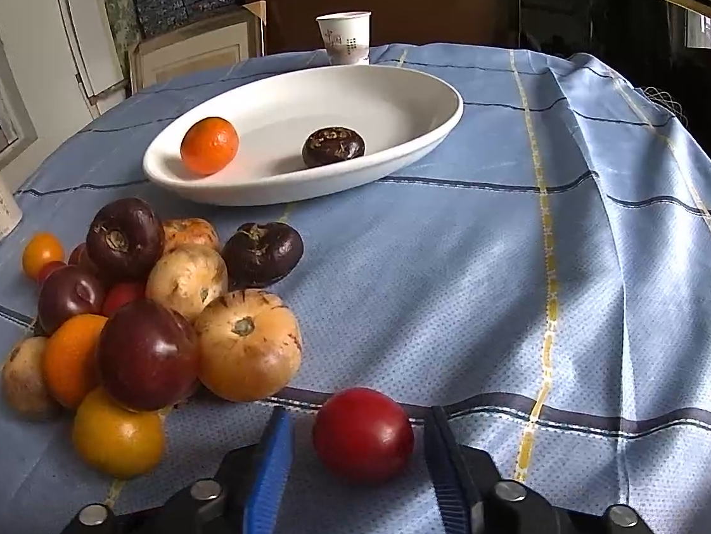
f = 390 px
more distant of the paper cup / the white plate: The paper cup.
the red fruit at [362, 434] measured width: 3.2 centimetres.
